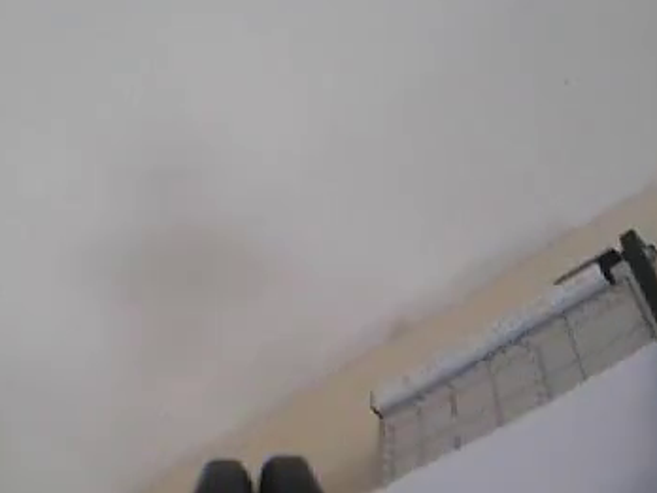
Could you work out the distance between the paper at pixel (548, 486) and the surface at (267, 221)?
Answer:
~0.334 meters
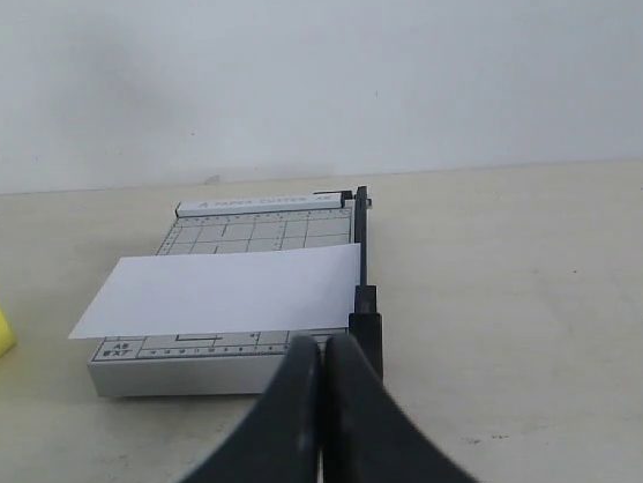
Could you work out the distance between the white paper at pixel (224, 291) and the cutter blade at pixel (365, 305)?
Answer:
~0.129 meters
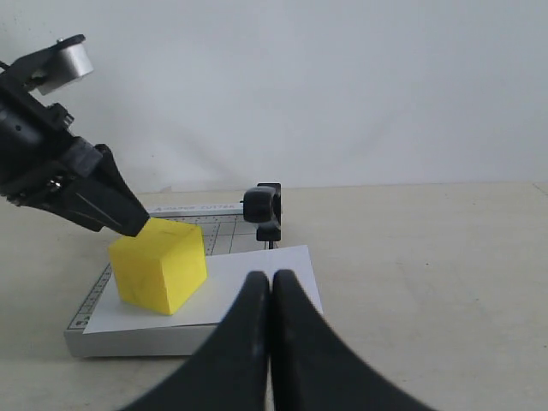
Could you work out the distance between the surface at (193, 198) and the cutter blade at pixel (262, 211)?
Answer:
~0.453 meters
